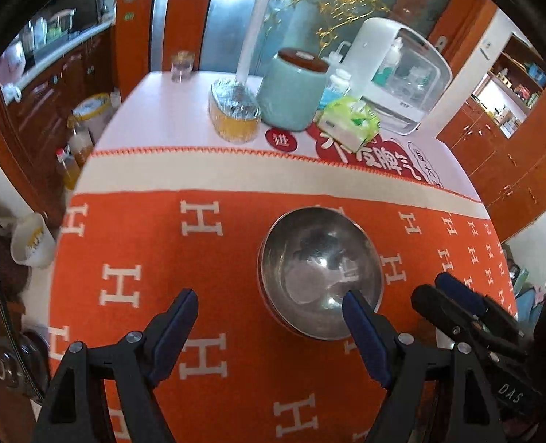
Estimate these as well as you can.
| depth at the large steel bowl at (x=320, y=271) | 8.8 in |
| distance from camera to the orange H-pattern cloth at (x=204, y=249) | 9.0 in |
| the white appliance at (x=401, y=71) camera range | 15.8 in |
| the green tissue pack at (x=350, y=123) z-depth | 14.6 in |
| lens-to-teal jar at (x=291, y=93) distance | 12.3 in |
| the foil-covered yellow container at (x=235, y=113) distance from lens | 11.7 in |
